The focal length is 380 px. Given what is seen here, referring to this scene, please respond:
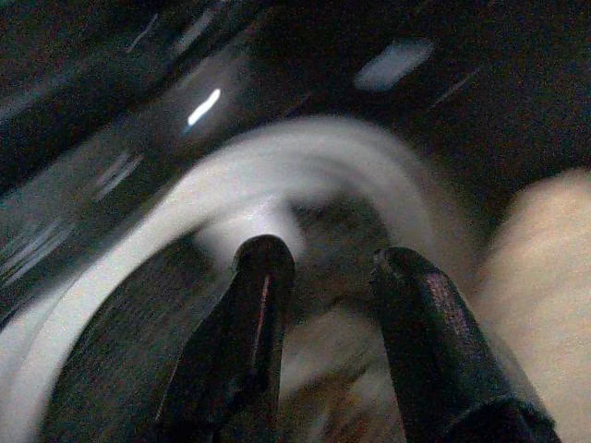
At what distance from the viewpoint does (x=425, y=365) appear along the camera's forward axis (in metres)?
0.063

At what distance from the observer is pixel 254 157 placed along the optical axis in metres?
0.401

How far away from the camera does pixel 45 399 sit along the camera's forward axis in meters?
0.385

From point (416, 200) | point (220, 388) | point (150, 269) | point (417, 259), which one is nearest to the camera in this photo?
point (220, 388)

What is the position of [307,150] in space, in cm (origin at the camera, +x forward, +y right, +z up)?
(38.1, 0.9, 7.1)

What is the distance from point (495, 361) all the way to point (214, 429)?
4.5cm

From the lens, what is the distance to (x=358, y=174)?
35.2 centimetres

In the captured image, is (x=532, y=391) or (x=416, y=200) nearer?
(x=532, y=391)

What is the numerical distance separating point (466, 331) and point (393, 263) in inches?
1.08

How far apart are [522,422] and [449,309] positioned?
19 millimetres

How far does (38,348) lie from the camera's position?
0.396m

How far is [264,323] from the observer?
0.070m

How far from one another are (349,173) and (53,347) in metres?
0.360

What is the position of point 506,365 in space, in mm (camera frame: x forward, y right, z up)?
(61, 34, -24)

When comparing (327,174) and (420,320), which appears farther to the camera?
(327,174)

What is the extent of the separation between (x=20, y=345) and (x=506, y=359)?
1.574ft

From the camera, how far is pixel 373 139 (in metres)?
0.348

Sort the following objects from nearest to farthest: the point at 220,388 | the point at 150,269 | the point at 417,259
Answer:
the point at 220,388, the point at 417,259, the point at 150,269

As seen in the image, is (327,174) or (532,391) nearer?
(532,391)

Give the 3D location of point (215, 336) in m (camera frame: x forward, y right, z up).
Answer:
(0.067, -0.015, -0.021)

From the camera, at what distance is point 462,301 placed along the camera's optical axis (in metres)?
0.071

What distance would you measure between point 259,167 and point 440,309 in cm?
34.7

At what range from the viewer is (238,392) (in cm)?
6.0
